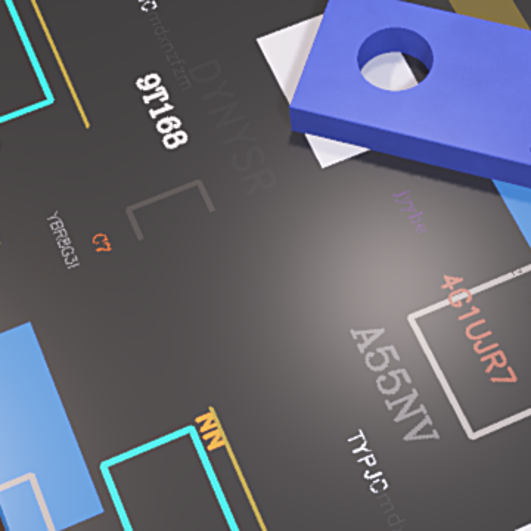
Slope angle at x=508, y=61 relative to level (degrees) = 0
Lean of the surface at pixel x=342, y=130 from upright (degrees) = 0
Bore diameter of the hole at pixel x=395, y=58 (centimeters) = 4.0
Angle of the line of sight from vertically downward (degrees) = 27
